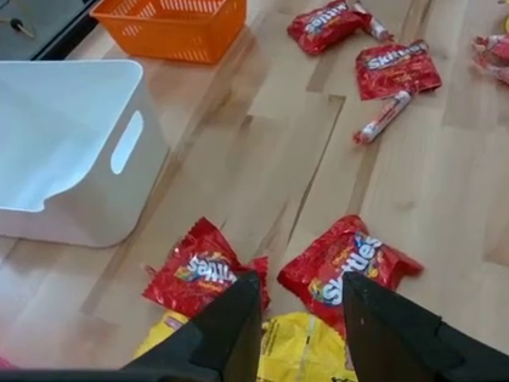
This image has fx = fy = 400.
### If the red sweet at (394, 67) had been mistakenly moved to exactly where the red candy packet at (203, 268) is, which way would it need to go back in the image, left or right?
right

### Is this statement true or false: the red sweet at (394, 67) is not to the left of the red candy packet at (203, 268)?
true

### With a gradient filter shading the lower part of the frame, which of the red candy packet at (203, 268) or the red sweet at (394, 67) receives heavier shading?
the red candy packet

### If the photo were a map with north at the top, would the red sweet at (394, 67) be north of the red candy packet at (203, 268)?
yes

